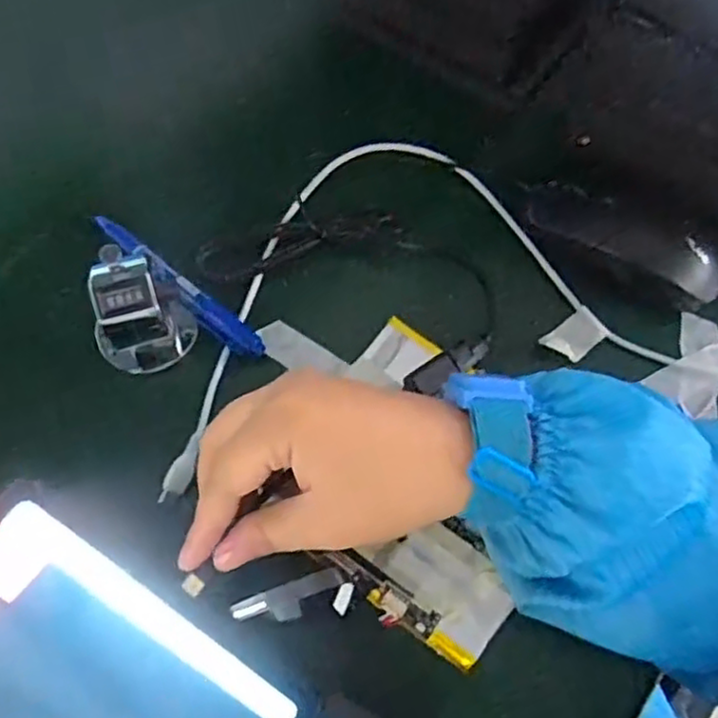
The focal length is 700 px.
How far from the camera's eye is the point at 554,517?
0.259m

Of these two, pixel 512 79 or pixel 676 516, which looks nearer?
pixel 676 516

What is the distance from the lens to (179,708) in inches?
10.55

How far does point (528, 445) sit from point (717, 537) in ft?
0.260

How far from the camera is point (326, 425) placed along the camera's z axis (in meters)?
0.246

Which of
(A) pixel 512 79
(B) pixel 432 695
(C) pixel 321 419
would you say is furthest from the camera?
(A) pixel 512 79

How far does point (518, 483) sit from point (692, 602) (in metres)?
0.084

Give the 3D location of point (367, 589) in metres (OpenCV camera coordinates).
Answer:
(0.004, 0.106, 0.321)

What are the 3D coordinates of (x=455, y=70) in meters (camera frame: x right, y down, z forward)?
(0.058, -0.172, 0.416)

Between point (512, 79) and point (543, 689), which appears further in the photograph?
point (512, 79)

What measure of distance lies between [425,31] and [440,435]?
275 mm

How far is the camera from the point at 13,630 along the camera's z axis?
25.0 cm

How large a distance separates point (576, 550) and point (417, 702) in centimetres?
10.3

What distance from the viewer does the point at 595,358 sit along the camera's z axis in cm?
37.1

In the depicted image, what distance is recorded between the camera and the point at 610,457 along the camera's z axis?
0.821 feet

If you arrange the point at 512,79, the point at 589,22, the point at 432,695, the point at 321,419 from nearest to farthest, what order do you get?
1. the point at 321,419
2. the point at 432,695
3. the point at 589,22
4. the point at 512,79

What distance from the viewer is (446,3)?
0.394 meters

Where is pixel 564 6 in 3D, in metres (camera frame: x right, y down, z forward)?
(0.103, -0.176, 0.348)

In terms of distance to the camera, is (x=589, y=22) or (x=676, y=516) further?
(x=589, y=22)

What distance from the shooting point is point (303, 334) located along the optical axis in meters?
0.377

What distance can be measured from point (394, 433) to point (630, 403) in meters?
0.092

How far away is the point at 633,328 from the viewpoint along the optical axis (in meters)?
0.372

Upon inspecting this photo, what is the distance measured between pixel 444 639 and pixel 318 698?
2.44 inches
